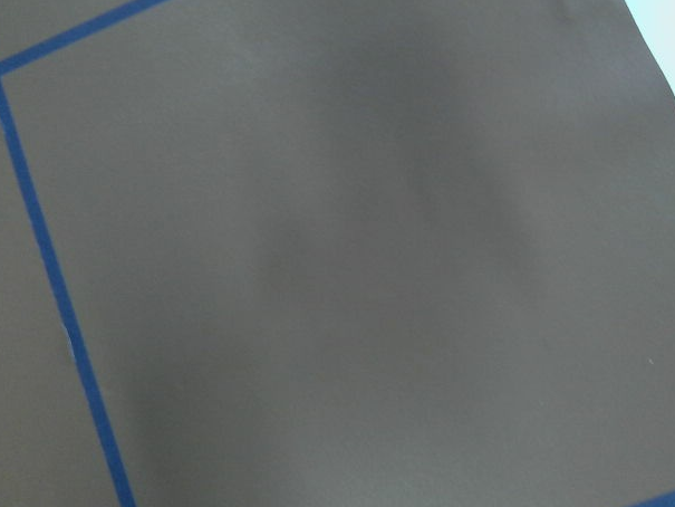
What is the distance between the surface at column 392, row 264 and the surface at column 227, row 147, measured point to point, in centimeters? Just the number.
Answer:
13.2
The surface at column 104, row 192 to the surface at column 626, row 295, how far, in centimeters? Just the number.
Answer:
33.8
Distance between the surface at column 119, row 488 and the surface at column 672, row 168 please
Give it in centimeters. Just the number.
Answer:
39.9
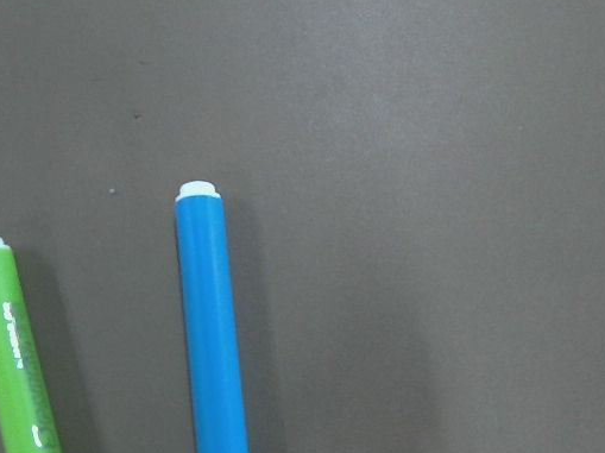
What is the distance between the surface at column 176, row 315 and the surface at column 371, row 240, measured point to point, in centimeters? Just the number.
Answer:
7.0
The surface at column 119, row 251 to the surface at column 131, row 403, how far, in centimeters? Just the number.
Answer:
5.0
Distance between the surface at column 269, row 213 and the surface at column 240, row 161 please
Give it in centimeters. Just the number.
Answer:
2.2
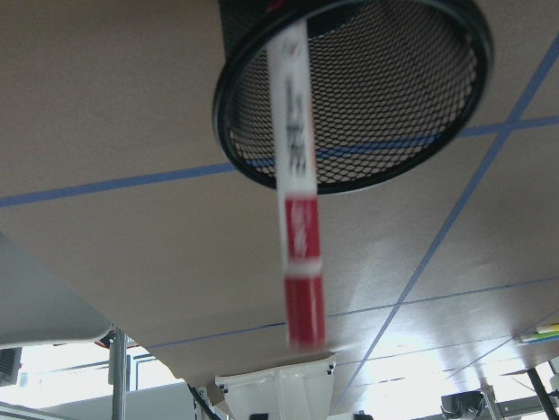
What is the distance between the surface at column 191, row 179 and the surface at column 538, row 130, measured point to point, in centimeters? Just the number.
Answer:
27.9
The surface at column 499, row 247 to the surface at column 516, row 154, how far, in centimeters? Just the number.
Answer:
20.6
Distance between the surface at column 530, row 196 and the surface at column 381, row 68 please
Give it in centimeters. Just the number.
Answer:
31.3
